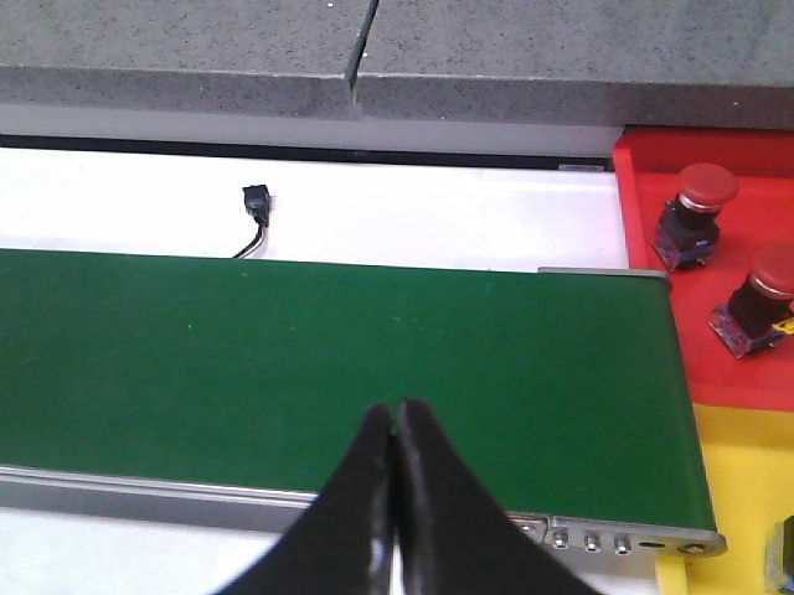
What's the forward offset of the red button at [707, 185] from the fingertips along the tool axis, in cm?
approximately 30.7 centimetres
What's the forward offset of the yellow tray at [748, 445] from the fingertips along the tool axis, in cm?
approximately 21.6 centimetres
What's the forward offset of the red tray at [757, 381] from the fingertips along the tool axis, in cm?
approximately 25.6 centimetres
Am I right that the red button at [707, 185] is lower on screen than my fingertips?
no
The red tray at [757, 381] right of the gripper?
yes
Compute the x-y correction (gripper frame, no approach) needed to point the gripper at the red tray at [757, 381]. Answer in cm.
23.1 centimetres right / 12.9 centimetres down
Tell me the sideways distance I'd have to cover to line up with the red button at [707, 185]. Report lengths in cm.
20.2 centimetres right
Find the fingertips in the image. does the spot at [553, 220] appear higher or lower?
higher
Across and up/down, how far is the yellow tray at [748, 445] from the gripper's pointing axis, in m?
0.209 metres right / 0.151 metres down
